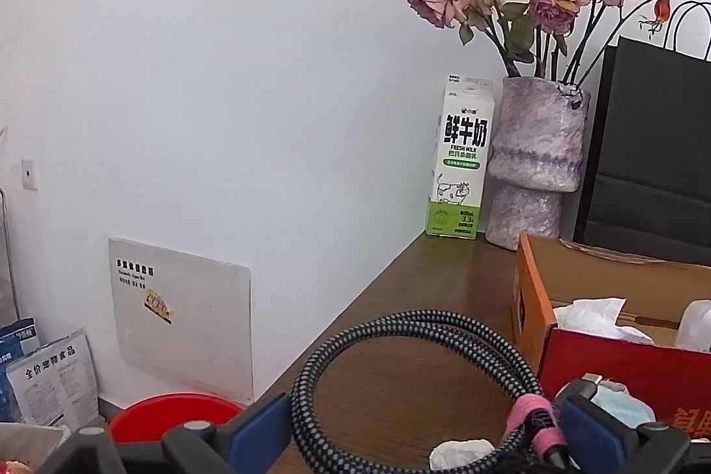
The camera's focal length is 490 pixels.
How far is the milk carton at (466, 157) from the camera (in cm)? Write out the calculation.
Real size ~ 7.1 cm
Opposite edges: (436, 153), (486, 160)
Apparent size = sqrt((486 - 436)**2 + (160 - 153)**2) = 50 px
Distance from the camera = focal length * real size / apparent size = 490 * 7.1 / 50 = 69.6 cm
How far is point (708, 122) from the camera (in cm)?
56.7
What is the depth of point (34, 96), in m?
0.930
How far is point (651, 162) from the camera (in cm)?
60.0
